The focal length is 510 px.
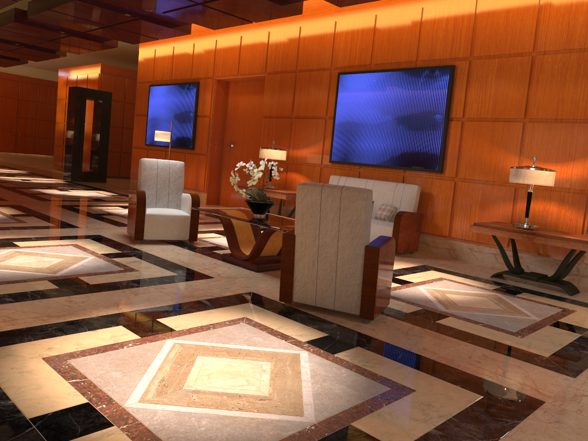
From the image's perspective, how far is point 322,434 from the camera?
2088 mm

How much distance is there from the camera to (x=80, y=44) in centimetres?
1163

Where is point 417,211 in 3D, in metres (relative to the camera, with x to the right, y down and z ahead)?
(1.75, 0.15, 7.22)

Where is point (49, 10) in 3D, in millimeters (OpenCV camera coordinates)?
(-4229, -3283, 8786)

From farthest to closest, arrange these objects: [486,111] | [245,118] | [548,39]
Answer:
[245,118]
[486,111]
[548,39]

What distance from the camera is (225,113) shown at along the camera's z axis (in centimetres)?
1084

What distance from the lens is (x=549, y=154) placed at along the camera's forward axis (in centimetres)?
600

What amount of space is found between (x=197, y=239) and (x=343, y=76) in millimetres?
3597

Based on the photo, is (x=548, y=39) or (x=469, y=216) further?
(x=469, y=216)

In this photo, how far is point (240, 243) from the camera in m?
5.38

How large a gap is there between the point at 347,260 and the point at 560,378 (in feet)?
4.79

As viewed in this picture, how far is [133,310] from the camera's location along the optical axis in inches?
135

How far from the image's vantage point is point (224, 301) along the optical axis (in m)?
3.85

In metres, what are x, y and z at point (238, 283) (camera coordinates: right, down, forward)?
(-0.48, 0.73, 4.41)

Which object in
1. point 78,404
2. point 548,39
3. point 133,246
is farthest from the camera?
point 548,39

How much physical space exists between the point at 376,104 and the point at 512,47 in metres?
2.04

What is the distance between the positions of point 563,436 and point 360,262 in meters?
1.60

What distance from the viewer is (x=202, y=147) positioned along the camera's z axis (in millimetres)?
10794

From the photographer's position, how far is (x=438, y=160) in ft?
22.7

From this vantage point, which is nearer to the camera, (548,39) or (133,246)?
(133,246)

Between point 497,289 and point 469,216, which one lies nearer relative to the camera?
point 497,289

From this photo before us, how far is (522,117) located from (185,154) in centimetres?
724

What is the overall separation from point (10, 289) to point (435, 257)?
506 centimetres
